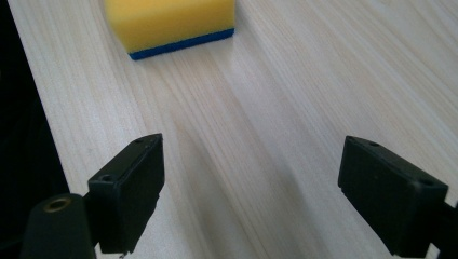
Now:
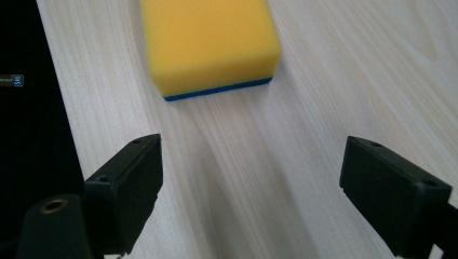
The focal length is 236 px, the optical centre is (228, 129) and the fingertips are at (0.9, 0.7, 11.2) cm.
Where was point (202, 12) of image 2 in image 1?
out of view
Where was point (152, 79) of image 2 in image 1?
[113, 29]
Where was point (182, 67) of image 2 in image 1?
[139, 13]
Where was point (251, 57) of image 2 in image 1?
[206, 2]
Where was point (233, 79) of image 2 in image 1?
[195, 30]
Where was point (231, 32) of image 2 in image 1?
out of view
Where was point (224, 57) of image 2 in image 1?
[179, 2]
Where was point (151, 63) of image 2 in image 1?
[108, 5]
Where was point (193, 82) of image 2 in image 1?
[155, 34]
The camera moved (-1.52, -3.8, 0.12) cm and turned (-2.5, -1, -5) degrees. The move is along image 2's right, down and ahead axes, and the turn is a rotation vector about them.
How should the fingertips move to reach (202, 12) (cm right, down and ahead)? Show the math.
Match in image 1: out of view, so can't triangulate
Estimated depth ≈ 12.6 cm
Right of the camera = (x - centre x) * depth / focal length = (202 - 228) * 12.6 / 236 = -1.4 cm
Down from the camera = (y - centre y) * depth / focal length = (12 - 129) * 12.6 / 236 = -6.2 cm
Offset = (right, down, depth) - fingertips = (-1.4, -6.2, 12.6) - (0.9, 0.7, 11.2) = (-2.3, -6.9, 1.4) cm
If I closed now, would that point be between the fingertips? no
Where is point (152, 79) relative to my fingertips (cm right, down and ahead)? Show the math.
Match in image 1: (113, 29)
Lens distortion: small
Corrected for the turn = (113, 29) rotated by (2.5, 1, 5) degrees = (125, 8)
Shift in y = 8 - 79 = -71 px
Pixels from centre = 8 - 129 = -121 px
Depth = (focal length * move down - pixels from centre * move ahead) / shift = (236 * (-3.8) - (-121) * 0.12) / (-71) = (-896.8 - (-14.52)) / (-71) = -882.28 / (-71) = 12.4 cm
Right of the camera = (x - centre x) * depth / focal length = (152 - 228) * 12.4 / 236 = -4.0 cm
Down from the camera = (y - centre y) * depth / focal length = (79 - 129) * 12.4 / 236 = -2.6 cm
Offset = (right, down, depth) - fingertips = (-4.0, -2.6, 12.4) - (0.9, 0.7, 11.2) = (-4.9, -3.3, 1.2) cm
If I closed now, would that point be between the fingertips? no
